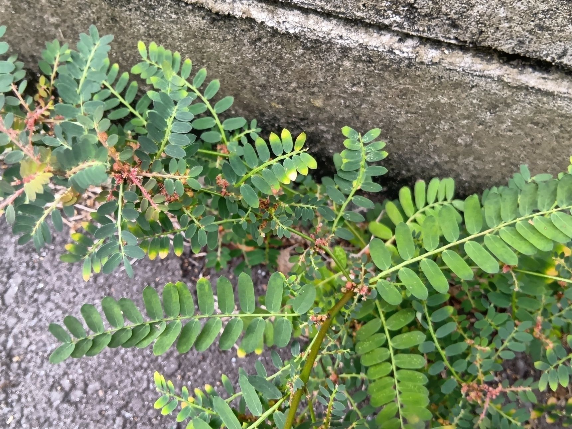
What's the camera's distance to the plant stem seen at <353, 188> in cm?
Roughly 17.7 cm from the viewpoint.

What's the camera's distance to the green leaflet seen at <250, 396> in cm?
Roughly 14.5 cm from the viewpoint.

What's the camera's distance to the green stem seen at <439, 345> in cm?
Roughly 18.5 cm from the viewpoint.

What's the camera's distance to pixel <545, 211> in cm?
Roughly 15.4 cm from the viewpoint.

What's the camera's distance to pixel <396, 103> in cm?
Roughly 20.1 cm from the viewpoint.

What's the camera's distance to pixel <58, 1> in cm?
Roughly 20.2 cm from the viewpoint.

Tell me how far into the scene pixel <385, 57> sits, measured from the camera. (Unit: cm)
18.6 cm or so.

